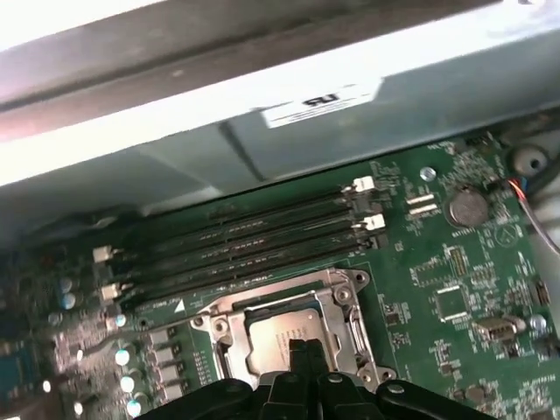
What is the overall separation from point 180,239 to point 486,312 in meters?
0.176

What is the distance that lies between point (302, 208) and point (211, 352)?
9.6 cm

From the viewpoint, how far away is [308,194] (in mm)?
196

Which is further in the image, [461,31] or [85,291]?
[85,291]

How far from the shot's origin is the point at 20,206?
128 mm

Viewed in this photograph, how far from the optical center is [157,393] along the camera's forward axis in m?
0.195

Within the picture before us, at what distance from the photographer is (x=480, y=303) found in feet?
0.626

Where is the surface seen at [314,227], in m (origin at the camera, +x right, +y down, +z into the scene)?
(0.019, 0.008, 0.193)

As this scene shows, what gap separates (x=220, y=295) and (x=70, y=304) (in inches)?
3.31

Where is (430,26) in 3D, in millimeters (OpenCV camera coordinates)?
(21, -26, 48)

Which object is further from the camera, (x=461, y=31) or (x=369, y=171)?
(x=369, y=171)

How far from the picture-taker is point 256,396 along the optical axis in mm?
103

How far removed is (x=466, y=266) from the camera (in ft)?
0.630

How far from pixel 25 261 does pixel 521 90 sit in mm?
264

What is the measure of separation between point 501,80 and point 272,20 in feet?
0.311

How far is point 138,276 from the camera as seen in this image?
19.6 cm

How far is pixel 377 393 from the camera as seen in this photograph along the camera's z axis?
10.2 centimetres

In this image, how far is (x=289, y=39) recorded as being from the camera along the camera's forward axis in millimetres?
48

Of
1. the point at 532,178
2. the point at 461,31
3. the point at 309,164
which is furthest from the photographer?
the point at 532,178

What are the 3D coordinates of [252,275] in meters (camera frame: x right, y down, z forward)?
(-0.016, 0.034, 0.194)

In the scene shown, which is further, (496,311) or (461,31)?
(496,311)

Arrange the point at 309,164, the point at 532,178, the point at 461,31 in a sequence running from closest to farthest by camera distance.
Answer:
the point at 461,31, the point at 309,164, the point at 532,178

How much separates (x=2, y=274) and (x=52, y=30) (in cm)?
21.3
